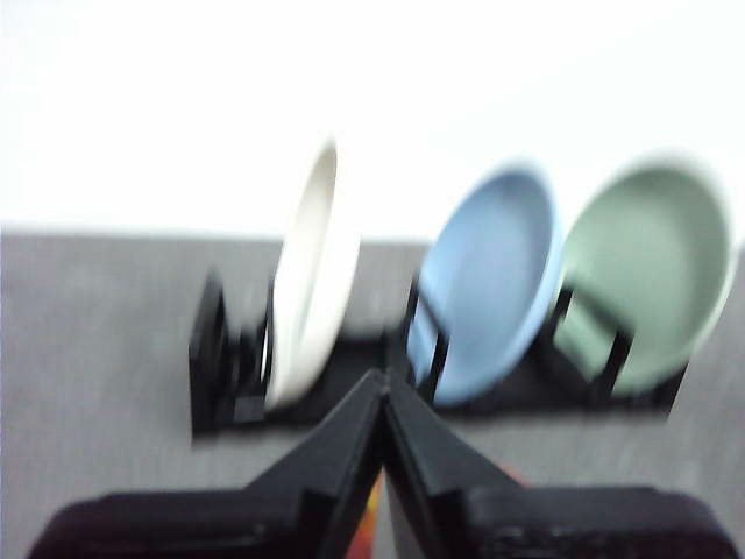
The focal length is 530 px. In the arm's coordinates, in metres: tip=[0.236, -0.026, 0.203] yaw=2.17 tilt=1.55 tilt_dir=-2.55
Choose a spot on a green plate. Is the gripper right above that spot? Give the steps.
Green plate: pixel (647, 250)
Spot straight below the gripper: below the image
Gap right in the image ≈ 0.251 m
Gap up in the image ≈ 0.358 m
Image right, in the arm's axes = (cos(yaw), sin(yaw)) = (cos(2.17), sin(2.17)) = (-0.564, 0.826)
Image up, in the arm's axes = (-sin(yaw), cos(yaw)) = (-0.826, -0.564)
Move = gap right · image right + gap up · image up = 0.251 · (-0.564, 0.826) + 0.358 · (-0.826, -0.564) = (-0.437, 0.005) m
Goal = tip + move = (0.236, -0.026) + (-0.437, 0.005) = (-0.201, -0.021) m
Length of the move = √((-0.437)² + 0.005²) = 0.437 m
Lined up (within 0.02 m)? 0.437 ≥ 0.02, so no
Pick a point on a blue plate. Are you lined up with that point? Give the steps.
Blue plate: pixel (490, 268)
Spot straight below the gripper: below the image
Gap right in the image ≈ 0.106 m
Gap up in the image ≈ 0.337 m
Image right, in the arm's axes = (cos(yaw), sin(yaw)) = (cos(2.17), sin(2.17)) = (-0.564, 0.826)
Image up, in the arm's axes = (-sin(yaw), cos(yaw)) = (-0.826, -0.564)
Move = gap right · image right + gap up · image up = 0.106 · (-0.564, 0.826) + 0.337 · (-0.826, -0.564) = (-0.338, -0.103) m
Goal = tip + move = (0.236, -0.026) + (-0.338, -0.103) = (-0.102, -0.129) m
Length of the move = √((-0.338)² + (-0.103)²) = 0.353 m
Lined up (within 0.02 m)? 0.353 ≥ 0.02, so no
